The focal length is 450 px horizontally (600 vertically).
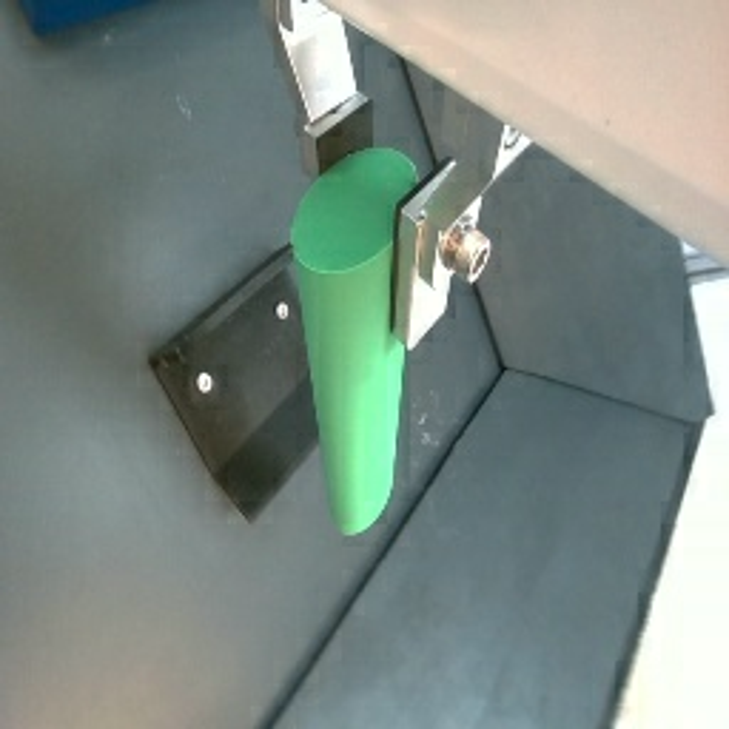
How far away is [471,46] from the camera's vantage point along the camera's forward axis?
0.074m

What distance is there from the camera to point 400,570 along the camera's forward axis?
0.403 meters

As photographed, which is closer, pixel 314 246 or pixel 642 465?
pixel 314 246

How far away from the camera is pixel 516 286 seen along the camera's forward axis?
1.639 ft

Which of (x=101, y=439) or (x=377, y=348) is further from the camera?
(x=101, y=439)

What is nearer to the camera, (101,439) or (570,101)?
(570,101)

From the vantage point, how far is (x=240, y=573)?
33.7 centimetres

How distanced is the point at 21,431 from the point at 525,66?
302 millimetres

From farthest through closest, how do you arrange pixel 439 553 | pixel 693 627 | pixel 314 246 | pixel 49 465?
pixel 693 627, pixel 439 553, pixel 49 465, pixel 314 246

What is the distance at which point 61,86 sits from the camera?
10.96 inches

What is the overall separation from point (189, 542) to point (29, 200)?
193mm

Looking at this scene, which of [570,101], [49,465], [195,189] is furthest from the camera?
[195,189]

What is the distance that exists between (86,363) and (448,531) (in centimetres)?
32.1

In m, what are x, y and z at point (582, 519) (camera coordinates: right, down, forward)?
(0.229, 0.118, 0.447)

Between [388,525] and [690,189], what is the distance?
0.390 m

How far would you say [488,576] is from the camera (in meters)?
0.409

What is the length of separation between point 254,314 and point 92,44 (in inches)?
6.68

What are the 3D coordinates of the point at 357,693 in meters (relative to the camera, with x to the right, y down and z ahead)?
(0.001, 0.199, 0.355)

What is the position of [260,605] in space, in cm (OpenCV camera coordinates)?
(-7.5, 14.1, 34.5)

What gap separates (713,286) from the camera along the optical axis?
32.87 inches

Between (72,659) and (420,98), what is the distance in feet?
1.505

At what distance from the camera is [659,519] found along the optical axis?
0.455 meters

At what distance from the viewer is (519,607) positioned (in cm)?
39.9
